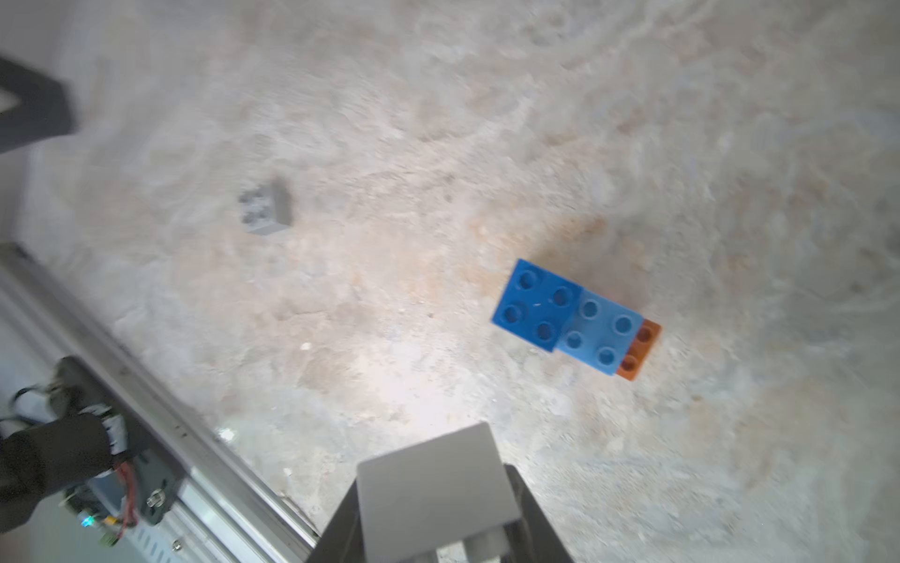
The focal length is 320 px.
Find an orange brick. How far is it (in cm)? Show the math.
Location: (648, 333)
Edges: (624, 377), (654, 322)
Apparent size = √((654 - 624)² + (377 - 322)²) = 63 px
Actual size ≈ 3.2 cm
Distance from the camera = focal length × actual size / apparent size = 320 × 3.2 / 63 = 16.3 cm
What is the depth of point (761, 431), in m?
0.188
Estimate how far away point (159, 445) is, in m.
0.327
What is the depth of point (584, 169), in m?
0.210
